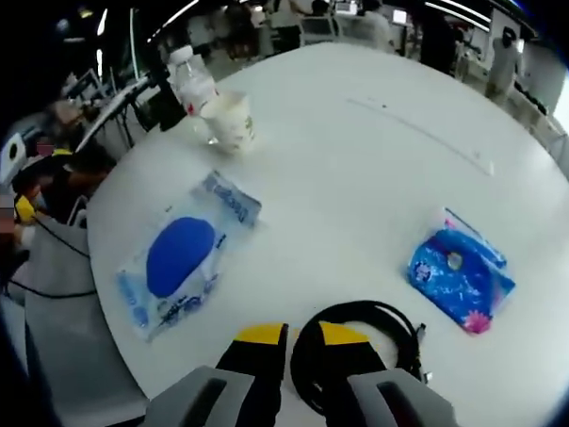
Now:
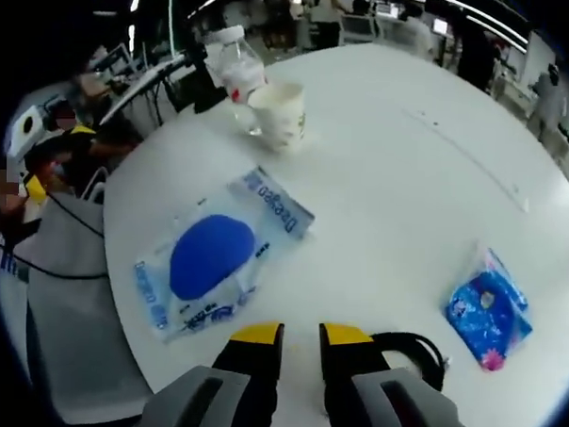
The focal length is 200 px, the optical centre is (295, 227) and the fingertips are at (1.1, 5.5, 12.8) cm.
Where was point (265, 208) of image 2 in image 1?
[221, 205]
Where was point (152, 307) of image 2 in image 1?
[133, 309]
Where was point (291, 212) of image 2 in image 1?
[242, 204]
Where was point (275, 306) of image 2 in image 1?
[239, 291]
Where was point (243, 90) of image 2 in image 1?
[196, 103]
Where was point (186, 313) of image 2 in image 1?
[163, 309]
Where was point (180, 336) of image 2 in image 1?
[159, 332]
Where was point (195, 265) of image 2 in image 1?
[167, 264]
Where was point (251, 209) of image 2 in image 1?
[210, 208]
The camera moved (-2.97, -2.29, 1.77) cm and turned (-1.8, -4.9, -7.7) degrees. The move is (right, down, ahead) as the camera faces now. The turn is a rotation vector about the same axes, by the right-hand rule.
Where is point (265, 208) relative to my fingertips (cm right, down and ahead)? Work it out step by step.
In image 1: (221, 205)
Lens distortion: too large to triangulate
Depth by eye ~ 20.2 cm
Right of the camera = (x - centre x) * depth / focal length = (265 - 295) * 20.2 / 200 = -3.0 cm
Down from the camera = (y - centre y) * depth / focal length = (208 - 227) * 20.2 / 200 = -1.9 cm
From the fingertips = (right, down, depth) - fingertips = (-3.0, -1.9, 20.2) - (1.1, 5.5, 12.8) = (-4.1, -7.4, 7.4) cm
Would the fingertips close on that exact spot? no
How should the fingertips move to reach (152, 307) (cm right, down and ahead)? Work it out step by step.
In image 1: (133, 309)
Lens distortion: too large to triangulate
Depth by eye ~ 16.4 cm
Right of the camera ~ -15.7 cm
Down from the camera ~ 8.8 cm
From the fingertips = (right, down, depth) - fingertips = (-15.7, 8.8, 16.4) - (1.1, 5.5, 12.8) = (-16.8, 3.3, 3.6) cm
Would the fingertips close on that exact spot? no
